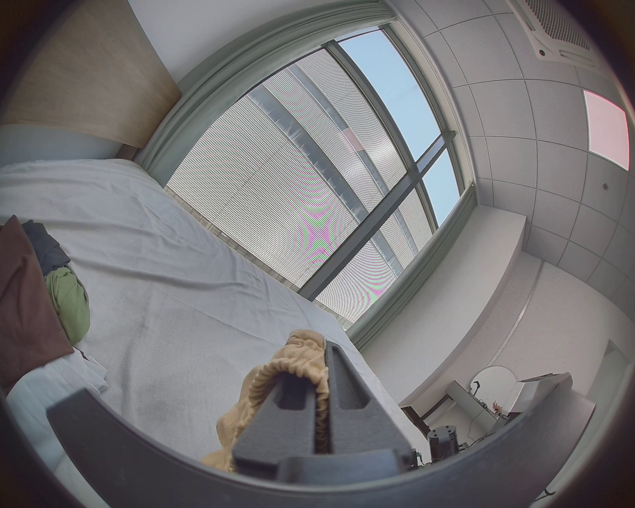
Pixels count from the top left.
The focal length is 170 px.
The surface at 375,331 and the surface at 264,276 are five feet apart.
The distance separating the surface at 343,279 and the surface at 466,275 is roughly five feet.
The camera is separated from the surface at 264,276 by four feet.
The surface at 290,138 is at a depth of three feet.
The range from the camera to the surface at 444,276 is six feet.
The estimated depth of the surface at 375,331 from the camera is six feet.
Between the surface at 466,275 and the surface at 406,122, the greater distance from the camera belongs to the surface at 466,275.
